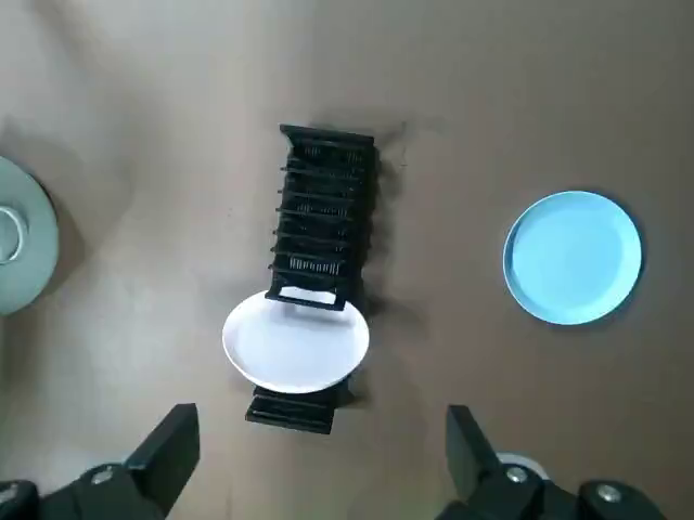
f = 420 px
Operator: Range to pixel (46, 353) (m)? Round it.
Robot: I'd estimate 0.67 metres.
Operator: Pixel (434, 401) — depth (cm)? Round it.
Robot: Around 63 centimetres.
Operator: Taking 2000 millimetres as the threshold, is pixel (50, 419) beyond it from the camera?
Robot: no
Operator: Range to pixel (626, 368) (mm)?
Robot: Around 605 millimetres.
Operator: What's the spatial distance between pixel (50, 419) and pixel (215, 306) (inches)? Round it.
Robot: The distance is about 14 inches.
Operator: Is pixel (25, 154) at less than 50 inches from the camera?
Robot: yes
